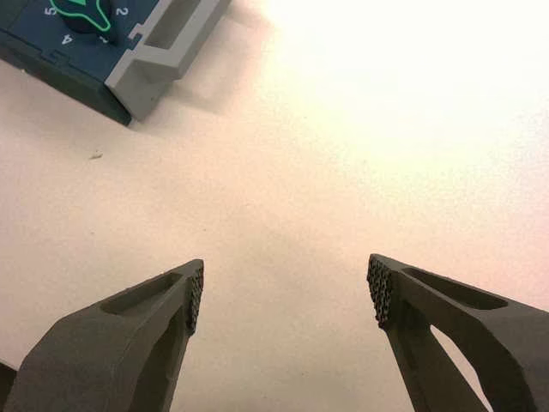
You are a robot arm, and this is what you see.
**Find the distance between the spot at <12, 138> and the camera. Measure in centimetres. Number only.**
38.0

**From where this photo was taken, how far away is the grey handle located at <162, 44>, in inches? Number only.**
12.7

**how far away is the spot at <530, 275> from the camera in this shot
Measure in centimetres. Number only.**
37.3

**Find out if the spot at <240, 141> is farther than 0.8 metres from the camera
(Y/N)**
N

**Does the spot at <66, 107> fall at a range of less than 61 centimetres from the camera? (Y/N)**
Y

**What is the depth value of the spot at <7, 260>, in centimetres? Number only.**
35.8

